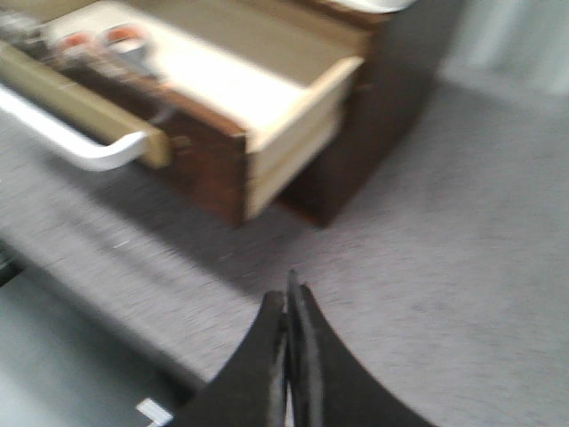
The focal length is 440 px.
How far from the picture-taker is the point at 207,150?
0.255m

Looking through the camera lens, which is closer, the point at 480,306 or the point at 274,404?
the point at 274,404

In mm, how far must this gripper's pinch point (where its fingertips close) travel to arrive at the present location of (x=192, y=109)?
160

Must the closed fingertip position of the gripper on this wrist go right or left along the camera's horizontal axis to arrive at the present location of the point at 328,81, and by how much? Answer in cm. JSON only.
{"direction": "right", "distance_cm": 2.9}

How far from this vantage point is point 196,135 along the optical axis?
25.3cm

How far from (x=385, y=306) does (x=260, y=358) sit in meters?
0.323

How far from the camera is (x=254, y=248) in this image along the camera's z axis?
16.31 inches

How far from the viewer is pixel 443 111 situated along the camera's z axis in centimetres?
61.4

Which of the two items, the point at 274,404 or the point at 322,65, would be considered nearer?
the point at 274,404

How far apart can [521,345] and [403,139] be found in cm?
27.8

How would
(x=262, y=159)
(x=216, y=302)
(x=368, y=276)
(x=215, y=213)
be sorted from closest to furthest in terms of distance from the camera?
(x=262, y=159)
(x=215, y=213)
(x=216, y=302)
(x=368, y=276)

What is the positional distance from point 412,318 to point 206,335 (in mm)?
174

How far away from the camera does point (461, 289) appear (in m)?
0.403

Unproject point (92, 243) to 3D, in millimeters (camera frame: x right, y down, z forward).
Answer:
(-173, 37, 404)

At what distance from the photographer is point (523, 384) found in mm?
345

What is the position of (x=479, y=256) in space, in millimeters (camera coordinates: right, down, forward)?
(194, 52, 432)

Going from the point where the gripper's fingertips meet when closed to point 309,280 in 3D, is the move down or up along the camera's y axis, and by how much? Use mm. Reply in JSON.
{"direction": "down", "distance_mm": 38}

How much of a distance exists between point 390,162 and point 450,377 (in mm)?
257

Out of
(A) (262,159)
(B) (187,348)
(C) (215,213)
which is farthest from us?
(B) (187,348)

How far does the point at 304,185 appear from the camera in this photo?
413mm

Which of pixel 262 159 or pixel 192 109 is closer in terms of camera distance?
pixel 192 109

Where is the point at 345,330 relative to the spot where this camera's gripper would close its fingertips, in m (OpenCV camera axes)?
(0.050, 0.073, 0.247)

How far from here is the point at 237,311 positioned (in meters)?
0.369

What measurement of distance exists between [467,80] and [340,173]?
0.407m

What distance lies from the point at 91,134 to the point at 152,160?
5.2 centimetres

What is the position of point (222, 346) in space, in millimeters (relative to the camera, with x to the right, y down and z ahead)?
(-47, 113, 347)

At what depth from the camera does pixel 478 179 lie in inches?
20.32
